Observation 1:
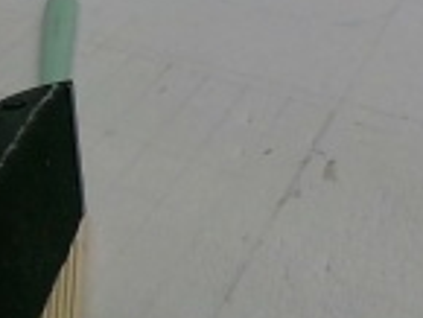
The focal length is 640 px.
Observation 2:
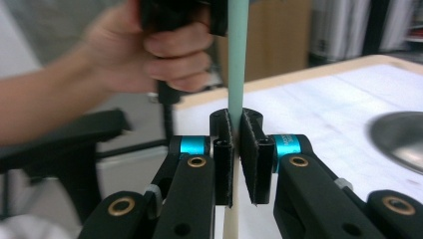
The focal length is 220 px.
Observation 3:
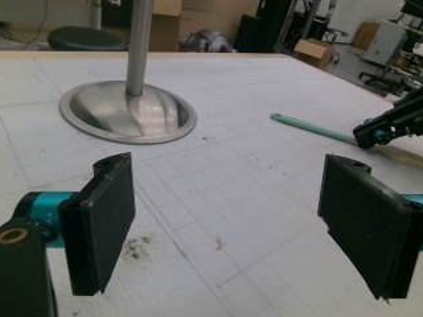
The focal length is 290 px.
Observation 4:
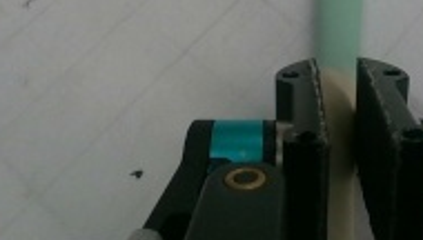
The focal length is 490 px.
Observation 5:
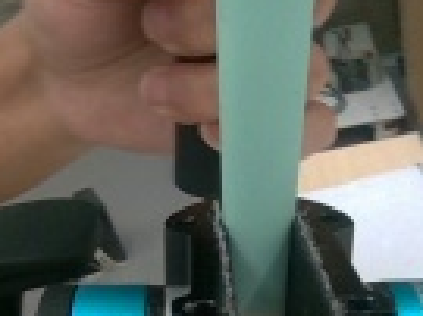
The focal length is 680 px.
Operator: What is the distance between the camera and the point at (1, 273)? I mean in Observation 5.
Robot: 0.388 m.
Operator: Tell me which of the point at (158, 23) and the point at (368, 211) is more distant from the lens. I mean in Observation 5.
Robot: The point at (368, 211).
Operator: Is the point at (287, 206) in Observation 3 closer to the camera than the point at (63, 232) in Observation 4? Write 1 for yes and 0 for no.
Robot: 0
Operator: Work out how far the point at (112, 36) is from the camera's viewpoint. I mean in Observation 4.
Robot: 0.129 m.
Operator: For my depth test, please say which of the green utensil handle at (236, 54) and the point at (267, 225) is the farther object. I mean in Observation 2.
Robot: The point at (267, 225).
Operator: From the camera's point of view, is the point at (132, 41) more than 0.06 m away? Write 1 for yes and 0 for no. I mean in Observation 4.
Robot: 1
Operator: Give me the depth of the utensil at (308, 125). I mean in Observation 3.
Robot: 0.387 m.
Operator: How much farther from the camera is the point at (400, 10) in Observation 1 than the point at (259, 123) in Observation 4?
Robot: 0.225 m.
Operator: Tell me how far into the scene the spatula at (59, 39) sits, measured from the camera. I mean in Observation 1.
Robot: 0.301 m.
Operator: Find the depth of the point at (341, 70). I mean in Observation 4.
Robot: 0.108 m.
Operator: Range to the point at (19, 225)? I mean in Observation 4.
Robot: 0.117 m.
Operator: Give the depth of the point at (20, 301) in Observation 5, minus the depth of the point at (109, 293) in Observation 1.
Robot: 0.226 m.
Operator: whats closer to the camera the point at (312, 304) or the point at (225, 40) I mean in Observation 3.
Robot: The point at (312, 304).
